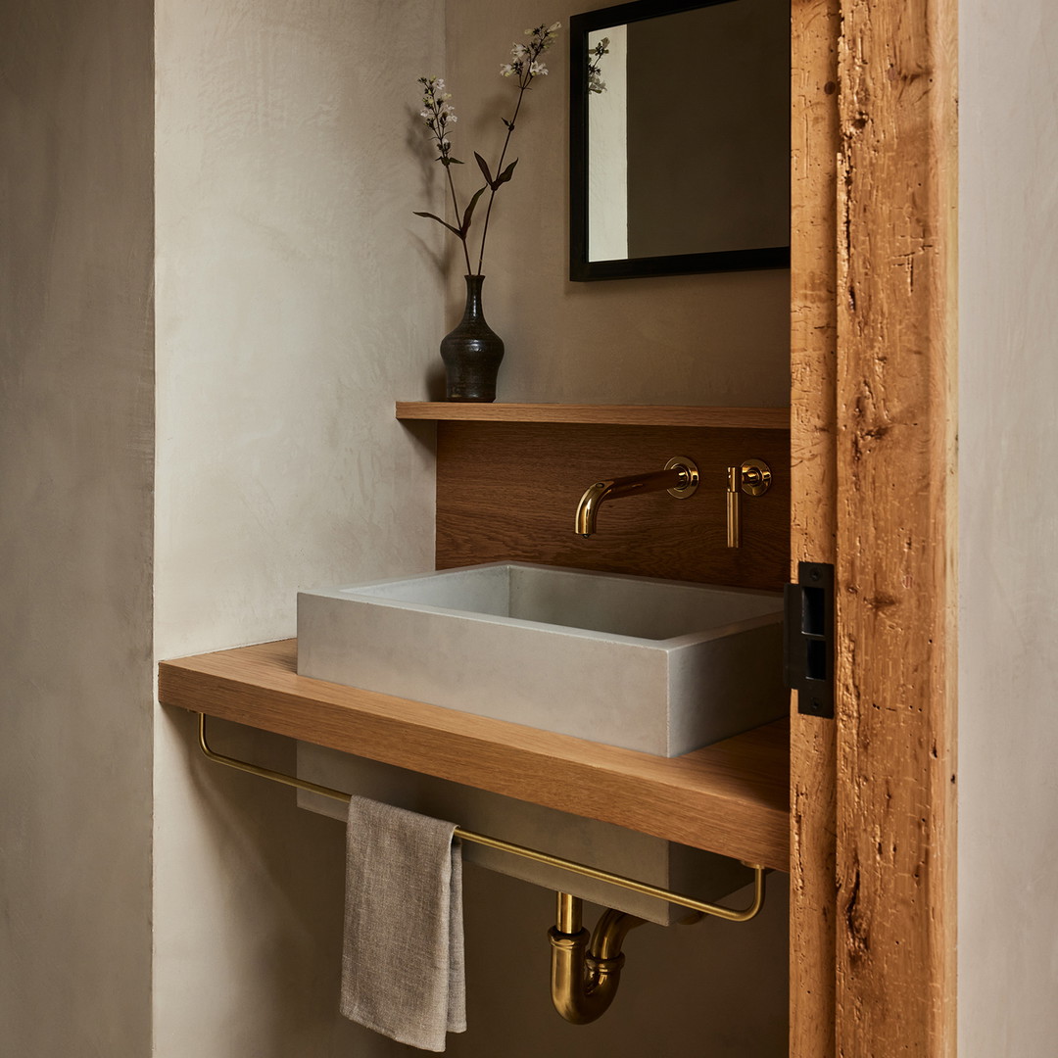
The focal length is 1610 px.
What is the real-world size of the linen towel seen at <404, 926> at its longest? 0.32 m
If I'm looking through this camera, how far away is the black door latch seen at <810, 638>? 1.64 m
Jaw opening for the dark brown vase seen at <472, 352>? 0.10 m
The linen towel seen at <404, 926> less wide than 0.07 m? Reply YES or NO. NO
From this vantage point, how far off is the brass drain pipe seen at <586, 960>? 2.29 m
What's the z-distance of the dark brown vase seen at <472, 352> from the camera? 2.66 m
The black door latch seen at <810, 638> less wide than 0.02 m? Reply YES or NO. NO
